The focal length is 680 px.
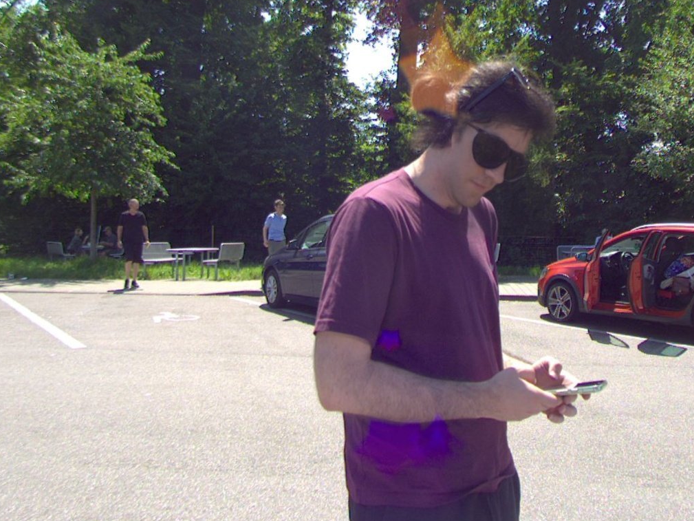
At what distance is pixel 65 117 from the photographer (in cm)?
1754

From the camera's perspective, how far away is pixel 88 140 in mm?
18909

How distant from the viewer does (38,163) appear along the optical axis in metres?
17.9

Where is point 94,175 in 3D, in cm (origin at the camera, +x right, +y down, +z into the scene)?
(-649, -215, 1795)

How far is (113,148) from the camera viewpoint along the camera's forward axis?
1874cm

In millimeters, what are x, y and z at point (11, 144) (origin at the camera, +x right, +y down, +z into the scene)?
(-14587, -4914, 30405)

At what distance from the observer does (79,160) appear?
17834 millimetres

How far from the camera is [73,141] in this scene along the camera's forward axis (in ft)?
59.7

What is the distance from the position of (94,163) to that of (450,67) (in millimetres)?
18105

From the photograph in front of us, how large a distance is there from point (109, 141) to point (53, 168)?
1508 mm

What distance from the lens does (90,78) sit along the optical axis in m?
17.9

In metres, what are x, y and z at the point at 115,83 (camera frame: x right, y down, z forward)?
(-6.05, -4.50, 18.04)

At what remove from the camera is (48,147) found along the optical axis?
717 inches

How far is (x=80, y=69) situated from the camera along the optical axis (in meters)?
18.1

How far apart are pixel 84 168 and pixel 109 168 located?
60 centimetres
